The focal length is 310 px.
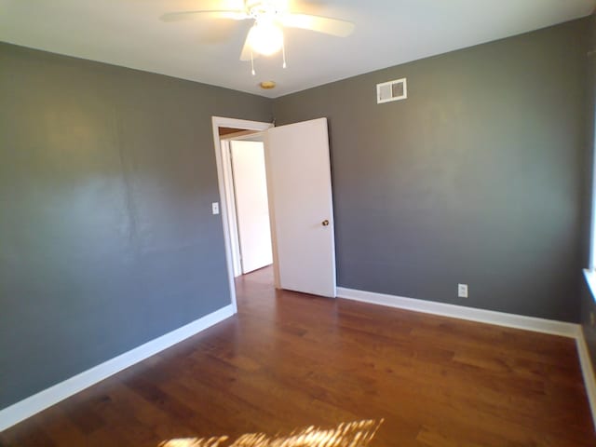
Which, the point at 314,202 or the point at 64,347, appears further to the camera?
the point at 314,202

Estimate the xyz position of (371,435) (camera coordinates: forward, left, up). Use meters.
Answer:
(1.71, -0.40, -1.15)

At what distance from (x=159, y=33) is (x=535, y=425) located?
315cm

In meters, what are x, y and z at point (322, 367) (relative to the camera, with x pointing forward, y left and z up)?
(2.34, -0.18, -1.07)

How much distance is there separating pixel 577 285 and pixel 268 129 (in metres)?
3.22

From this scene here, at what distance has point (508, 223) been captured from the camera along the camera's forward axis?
2592 mm

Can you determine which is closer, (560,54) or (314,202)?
(560,54)

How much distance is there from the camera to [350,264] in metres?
3.53

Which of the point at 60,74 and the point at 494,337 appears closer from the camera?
the point at 60,74

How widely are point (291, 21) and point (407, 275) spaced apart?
2.46 m

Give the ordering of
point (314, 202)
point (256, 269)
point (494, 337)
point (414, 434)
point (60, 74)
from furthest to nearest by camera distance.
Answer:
point (256, 269) > point (314, 202) > point (494, 337) > point (60, 74) > point (414, 434)

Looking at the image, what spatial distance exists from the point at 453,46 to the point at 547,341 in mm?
2441

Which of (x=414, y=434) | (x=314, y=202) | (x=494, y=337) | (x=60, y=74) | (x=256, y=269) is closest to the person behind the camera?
(x=414, y=434)

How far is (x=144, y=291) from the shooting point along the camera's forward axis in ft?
8.66

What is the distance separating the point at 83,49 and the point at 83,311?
6.01 feet

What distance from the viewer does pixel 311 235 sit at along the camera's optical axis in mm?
3637

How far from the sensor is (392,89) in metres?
2.96

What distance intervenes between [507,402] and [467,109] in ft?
7.14

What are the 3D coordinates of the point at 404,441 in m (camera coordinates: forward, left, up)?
(1.66, -0.56, -1.15)

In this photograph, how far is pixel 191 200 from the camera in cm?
296

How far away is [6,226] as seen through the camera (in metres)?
1.94

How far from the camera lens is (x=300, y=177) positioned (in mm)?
3596

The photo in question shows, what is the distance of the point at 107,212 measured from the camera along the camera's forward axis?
2.40 m
